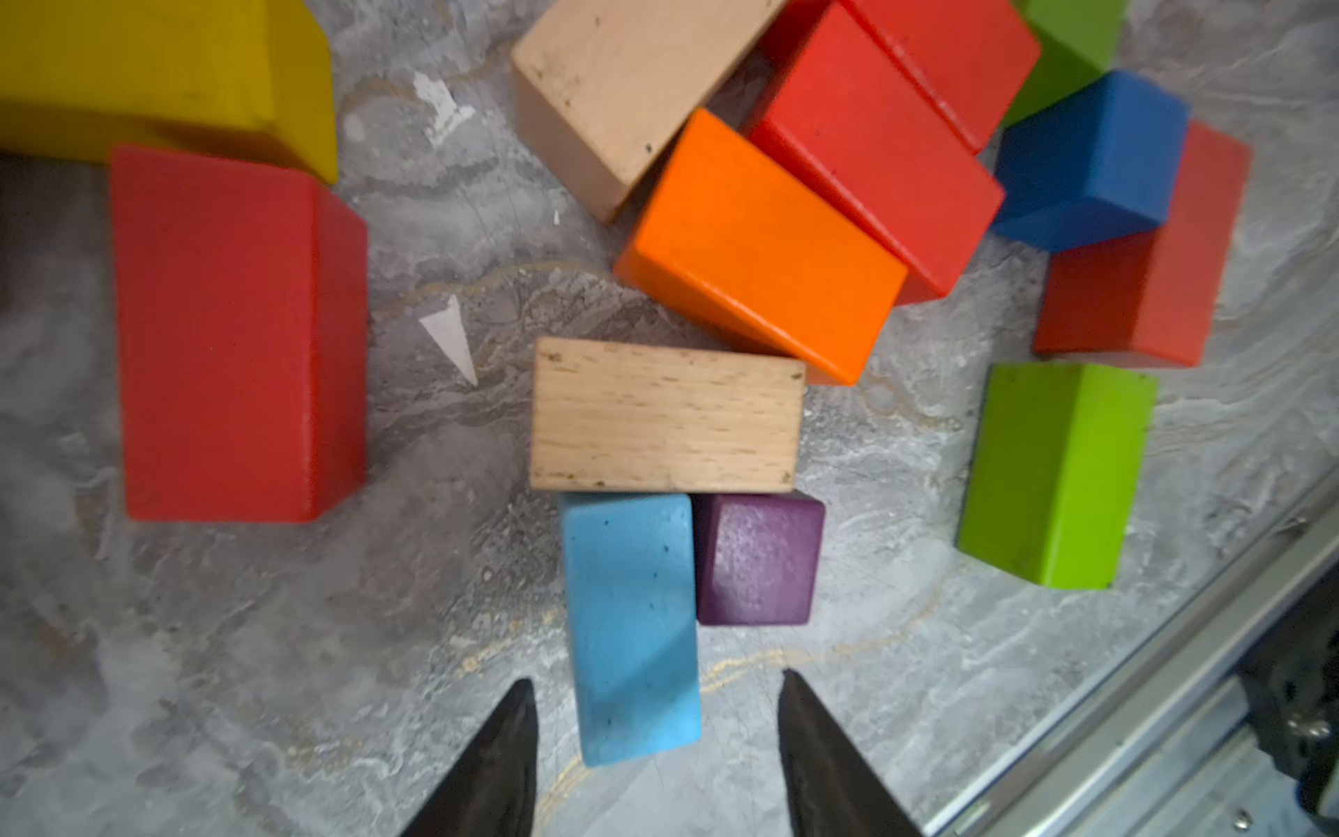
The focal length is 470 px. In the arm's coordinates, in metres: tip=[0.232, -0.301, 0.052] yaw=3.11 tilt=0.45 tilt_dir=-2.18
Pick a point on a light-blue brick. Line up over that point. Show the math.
Light-blue brick: at (629, 623)
Where the gripper would land: (647, 667)
Offset right in the image ~ -0.004 m
Offset up in the image ~ 0.010 m
Image right, in the arm's axes = (cos(yaw), sin(yaw)) = (cos(3.11), sin(3.11)) = (-1.000, 0.032)
Image up, in the arm's axes = (-sin(yaw), cos(yaw)) = (-0.032, -1.000)
Move = offset right * image right + offset up * image up = -0.004 * (-1.000, 0.032) + 0.010 * (-0.032, -1.000) = (0.004, -0.010) m
New position = tip + move = (0.232, -0.301) + (0.004, -0.010) = (0.236, -0.311) m
Length of the move = sqrt(0.004**2 + (-0.010)**2) = 0.011 m
Lined up already (within 0.02 m)? 0.011 < 0.02, so yes
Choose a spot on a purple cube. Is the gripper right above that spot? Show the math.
Purple cube: at (756, 558)
Where the gripper would land: (647, 667)
Offset right in the image ~ 0.025 m
Offset up in the image ~ 0.021 m
Image right, in the arm's axes = (cos(yaw), sin(yaw)) = (cos(3.11), sin(3.11)) = (-1.000, 0.032)
Image up, in the arm's axes = (-sin(yaw), cos(yaw)) = (-0.032, -1.000)
Move = offset right * image right + offset up * image up = 0.025 * (-1.000, 0.032) + 0.021 * (-0.032, -1.000) = (-0.026, -0.020) m
New position = tip + move = (0.232, -0.301) + (-0.026, -0.020) = (0.206, -0.321) m
Length of the move = sqrt((-0.026)**2 + (-0.020)**2) = 0.033 m
Lined up (within 0.02 m)? 0.033 >= 0.02, so no
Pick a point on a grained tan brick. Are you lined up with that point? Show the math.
Grained tan brick: at (667, 416)
Where the gripper would land: (647, 667)
Offset right in the image ~ 0.003 m
Offset up in the image ~ 0.052 m
Image right, in the arm's axes = (cos(yaw), sin(yaw)) = (cos(3.11), sin(3.11)) = (-1.000, 0.032)
Image up, in the arm's axes = (-sin(yaw), cos(yaw)) = (-0.032, -1.000)
Move = offset right * image right + offset up * image up = 0.003 * (-1.000, 0.032) + 0.052 * (-0.032, -1.000) = (-0.005, -0.052) m
New position = tip + move = (0.232, -0.301) + (-0.005, -0.052) = (0.227, -0.353) m
Length of the move = sqrt((-0.005)**2 + (-0.052)**2) = 0.052 m
Lined up (within 0.02 m)? 0.052 >= 0.02, so no
